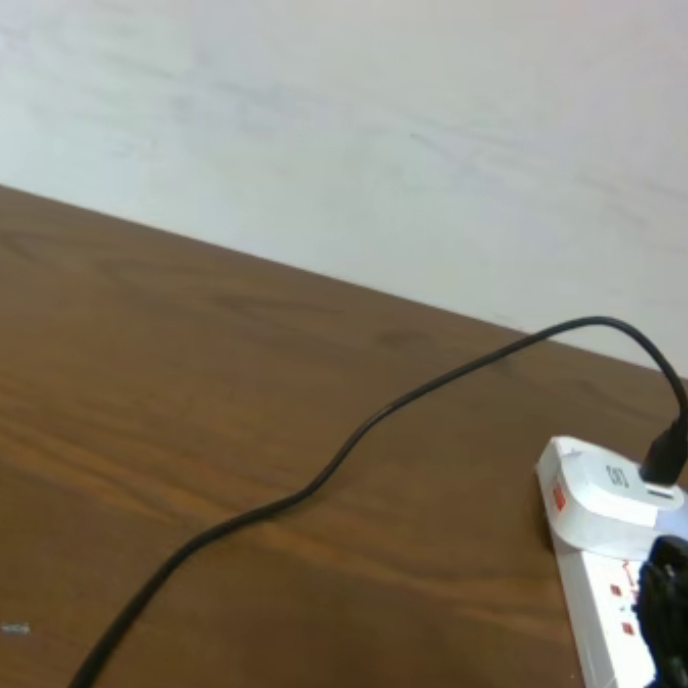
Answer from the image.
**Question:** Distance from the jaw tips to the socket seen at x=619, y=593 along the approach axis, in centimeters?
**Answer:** about 16.7 centimeters

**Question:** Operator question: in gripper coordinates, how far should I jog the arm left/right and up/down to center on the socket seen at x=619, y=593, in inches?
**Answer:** right: 6.1 inches, then down: 6.1 inches

